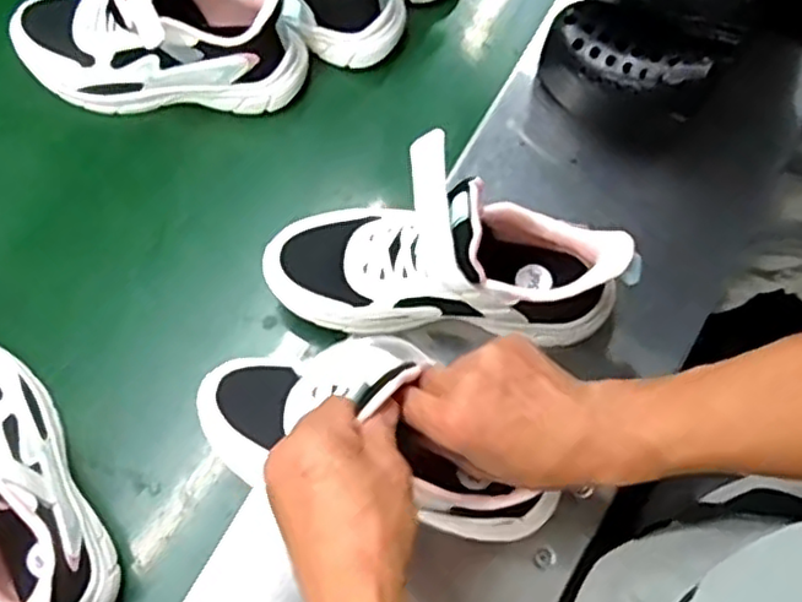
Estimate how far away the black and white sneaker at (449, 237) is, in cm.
53.2
